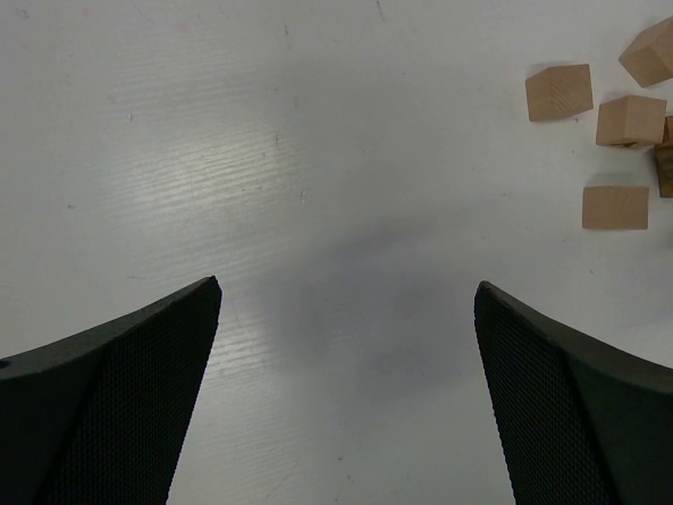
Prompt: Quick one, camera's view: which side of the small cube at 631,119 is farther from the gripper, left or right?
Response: right

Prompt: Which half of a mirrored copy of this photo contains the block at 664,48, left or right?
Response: left

